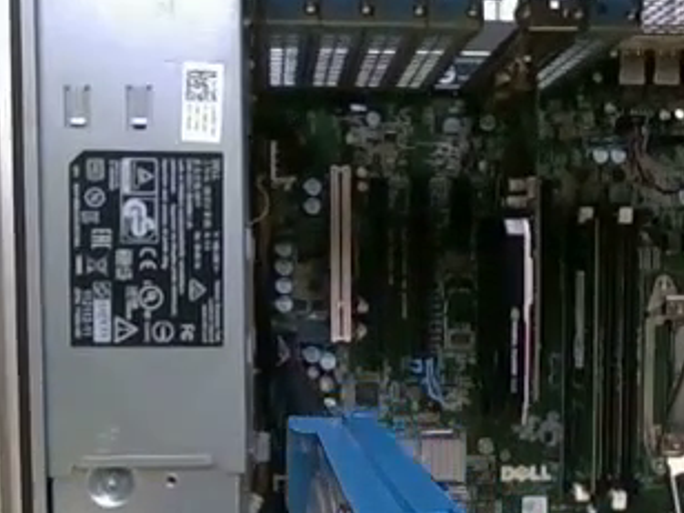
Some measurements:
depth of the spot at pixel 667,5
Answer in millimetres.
357

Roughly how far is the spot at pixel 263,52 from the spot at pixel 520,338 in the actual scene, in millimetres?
162

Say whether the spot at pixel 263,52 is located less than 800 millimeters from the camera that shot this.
Yes

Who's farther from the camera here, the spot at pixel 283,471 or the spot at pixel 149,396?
spot at pixel 283,471

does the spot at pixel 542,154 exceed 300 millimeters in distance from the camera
Yes

